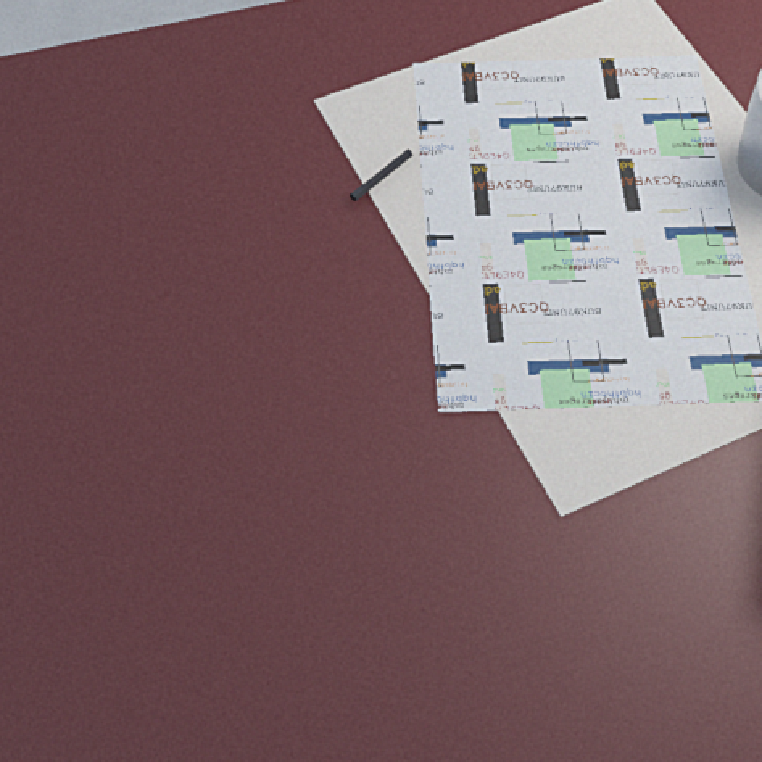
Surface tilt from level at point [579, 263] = 0°
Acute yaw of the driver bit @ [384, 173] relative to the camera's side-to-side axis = 46°
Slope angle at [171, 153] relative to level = 0°
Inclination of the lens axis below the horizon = 59°
